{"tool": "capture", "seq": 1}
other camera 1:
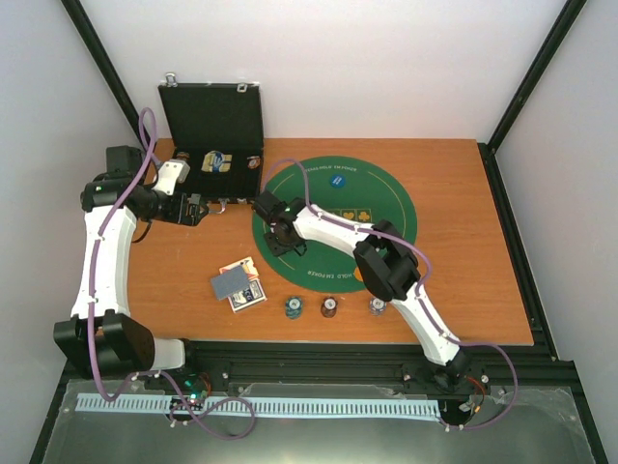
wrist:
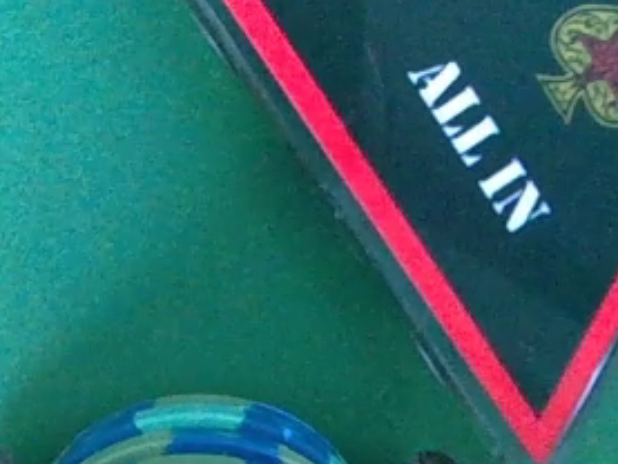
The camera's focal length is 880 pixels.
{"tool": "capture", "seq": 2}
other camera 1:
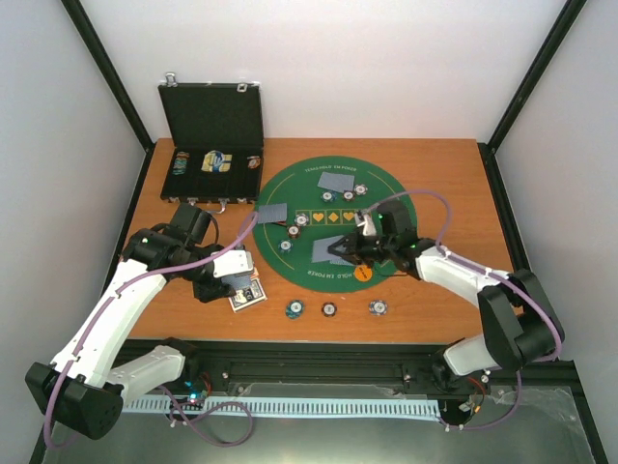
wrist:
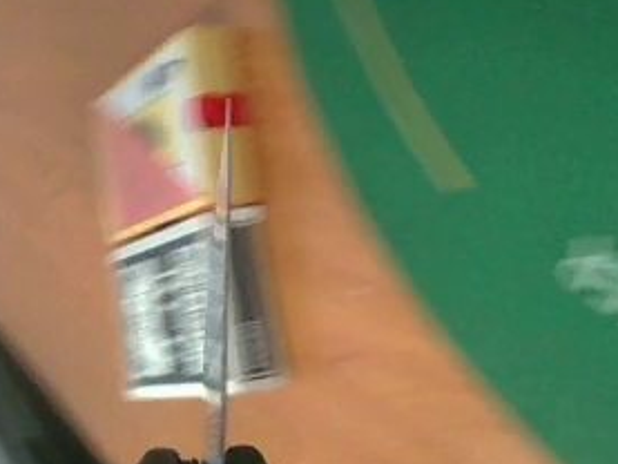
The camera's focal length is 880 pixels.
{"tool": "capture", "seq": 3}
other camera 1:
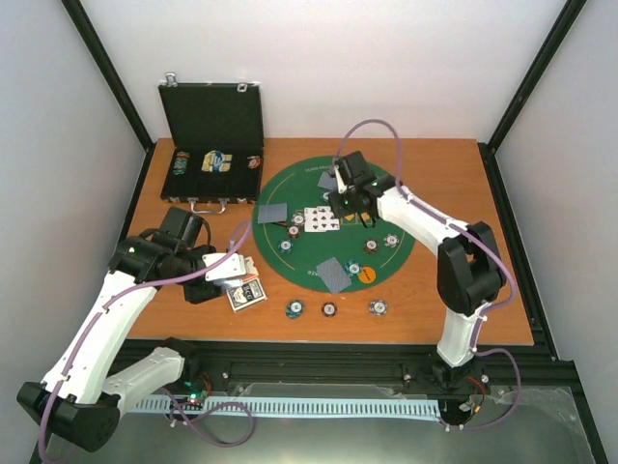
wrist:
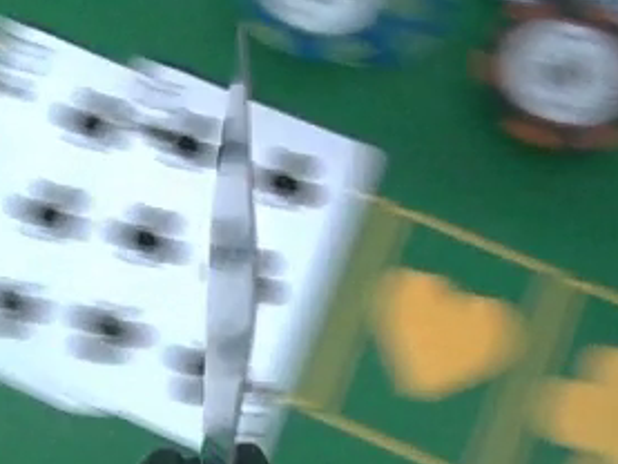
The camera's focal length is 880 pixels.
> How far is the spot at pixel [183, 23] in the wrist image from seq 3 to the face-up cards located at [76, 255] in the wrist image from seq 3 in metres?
0.067
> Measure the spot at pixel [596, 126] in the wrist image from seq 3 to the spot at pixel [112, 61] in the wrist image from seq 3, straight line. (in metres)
0.123
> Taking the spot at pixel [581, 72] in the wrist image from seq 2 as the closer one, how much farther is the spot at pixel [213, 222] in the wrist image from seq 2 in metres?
0.102
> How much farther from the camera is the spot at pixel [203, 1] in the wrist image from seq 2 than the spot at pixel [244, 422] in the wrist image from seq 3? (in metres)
0.119
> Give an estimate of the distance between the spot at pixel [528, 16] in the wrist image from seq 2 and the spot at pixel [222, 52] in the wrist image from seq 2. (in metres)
0.131
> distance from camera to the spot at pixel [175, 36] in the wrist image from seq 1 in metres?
0.091
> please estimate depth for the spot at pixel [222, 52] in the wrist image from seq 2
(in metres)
0.312
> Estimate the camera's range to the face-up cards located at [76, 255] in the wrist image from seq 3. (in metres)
0.217
